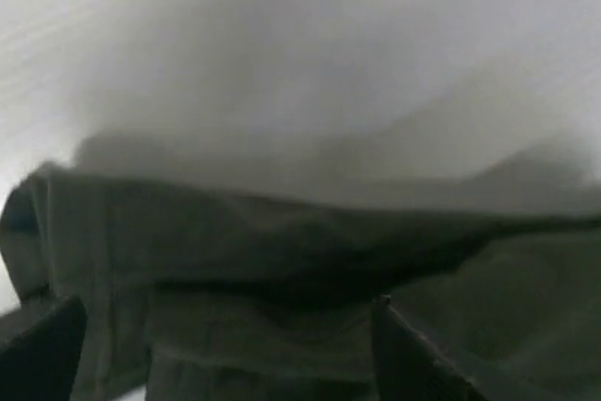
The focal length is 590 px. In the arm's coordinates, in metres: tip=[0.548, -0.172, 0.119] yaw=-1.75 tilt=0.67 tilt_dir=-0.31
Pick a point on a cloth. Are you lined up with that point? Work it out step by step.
Cloth: pixel (225, 300)
Spot straight below the gripper: (210, 233)
Offset right in the image ≈ 0.006 m
Offset up in the image ≈ -0.027 m
Image right, in the arm's axes = (cos(yaw), sin(yaw)) = (cos(-1.75), sin(-1.75)) = (-0.178, -0.984)
Image up, in the arm's axes = (-sin(yaw), cos(yaw)) = (0.984, -0.178)
Move = offset right × image right + offset up × image up = 0.006 × (-0.178, -0.984) + (-0.027) × (0.984, -0.178) = (-0.028, -0.001) m
Target = tip + move = (0.548, -0.172) + (-0.028, -0.001) = (0.520, -0.173) m
Distance to move = √((-0.028)² + (-0.001)²) = 0.028 m
Lined up (within 0.02 m)? 0.028 ≥ 0.02, so no
